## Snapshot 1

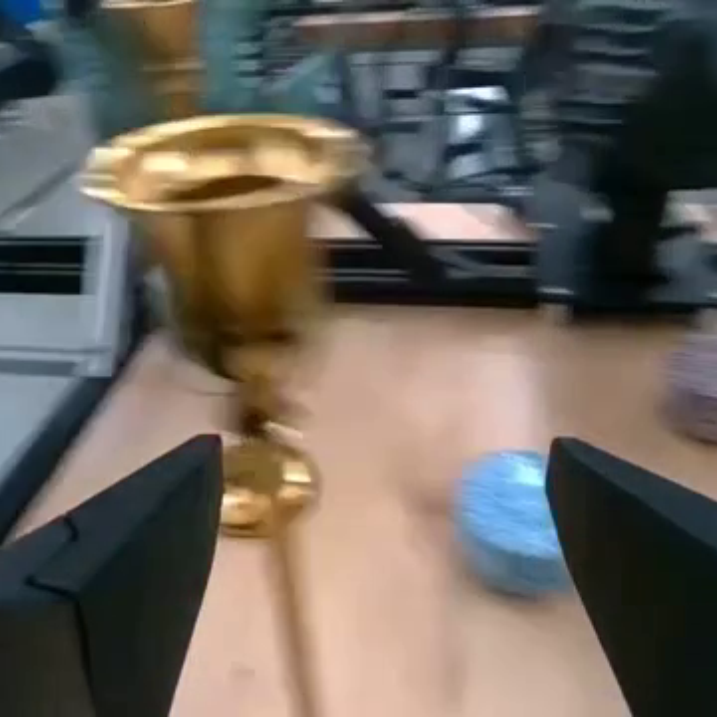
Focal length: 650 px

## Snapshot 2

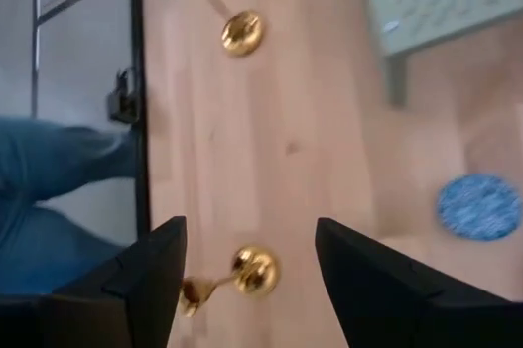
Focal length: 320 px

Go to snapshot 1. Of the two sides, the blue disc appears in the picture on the right.
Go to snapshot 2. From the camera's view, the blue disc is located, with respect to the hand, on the right.
